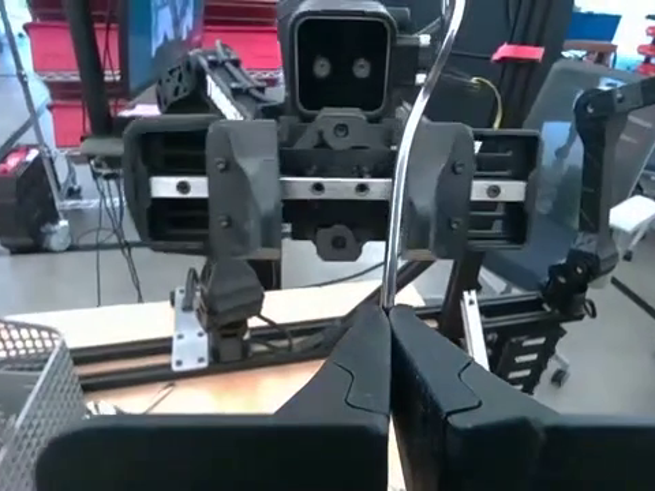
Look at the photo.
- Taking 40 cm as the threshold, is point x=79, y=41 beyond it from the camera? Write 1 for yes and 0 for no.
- 1
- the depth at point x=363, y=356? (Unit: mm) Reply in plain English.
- In camera coordinates, point x=363, y=356 has a depth of 75 mm.
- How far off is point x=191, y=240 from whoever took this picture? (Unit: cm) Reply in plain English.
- The depth of point x=191, y=240 is 20.7 cm.
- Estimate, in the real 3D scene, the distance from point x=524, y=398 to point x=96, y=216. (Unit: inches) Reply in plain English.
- Point x=96, y=216 lies at a distance from point x=524, y=398 of about 106.7 in.
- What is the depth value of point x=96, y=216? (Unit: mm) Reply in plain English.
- Point x=96, y=216 is at a depth of 2442 mm.
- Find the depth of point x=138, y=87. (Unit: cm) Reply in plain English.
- The z-distance from the camera to point x=138, y=87 is 93.6 cm.
